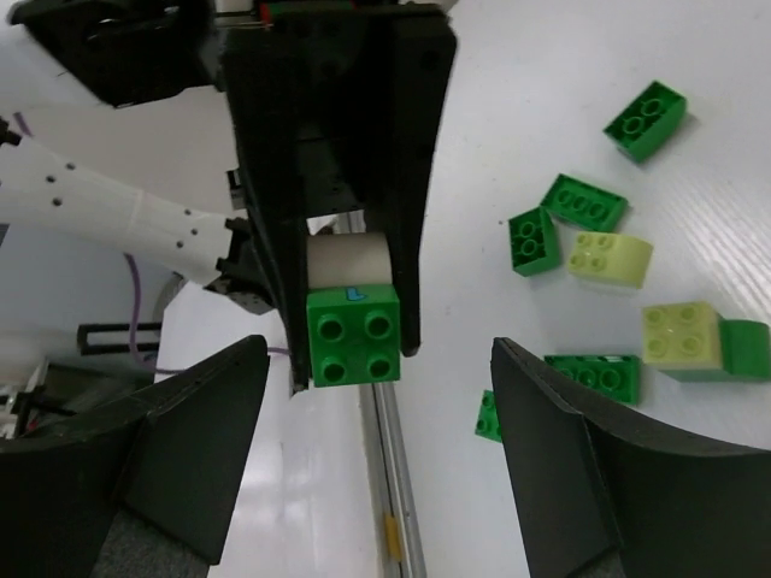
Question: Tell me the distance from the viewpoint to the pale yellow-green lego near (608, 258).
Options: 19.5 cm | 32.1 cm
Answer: 32.1 cm

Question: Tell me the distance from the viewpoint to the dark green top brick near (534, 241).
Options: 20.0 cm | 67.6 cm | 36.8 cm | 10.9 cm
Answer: 36.8 cm

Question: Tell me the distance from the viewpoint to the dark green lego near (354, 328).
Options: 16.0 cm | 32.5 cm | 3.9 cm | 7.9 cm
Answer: 16.0 cm

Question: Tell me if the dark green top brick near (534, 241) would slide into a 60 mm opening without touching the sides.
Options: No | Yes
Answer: Yes

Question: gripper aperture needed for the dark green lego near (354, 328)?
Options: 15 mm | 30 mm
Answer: 30 mm

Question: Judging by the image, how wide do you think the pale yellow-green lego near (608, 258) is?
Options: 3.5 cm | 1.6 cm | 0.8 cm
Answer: 3.5 cm

